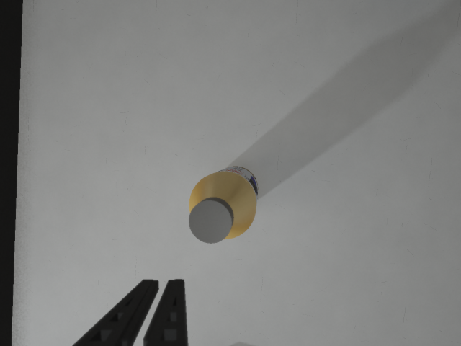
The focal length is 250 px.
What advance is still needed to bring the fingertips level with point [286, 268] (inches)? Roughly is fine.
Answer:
Approximately 9 inches.
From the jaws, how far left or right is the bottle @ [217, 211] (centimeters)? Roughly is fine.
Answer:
Right 2 centimeters.
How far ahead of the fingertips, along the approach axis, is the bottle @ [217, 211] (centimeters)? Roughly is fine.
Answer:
Approximately 7 centimeters.
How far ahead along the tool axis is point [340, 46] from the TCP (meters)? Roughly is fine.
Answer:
Approximately 0.23 meters.
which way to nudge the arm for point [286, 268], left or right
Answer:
Right.
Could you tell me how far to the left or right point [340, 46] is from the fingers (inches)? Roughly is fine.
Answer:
Right 7 inches.
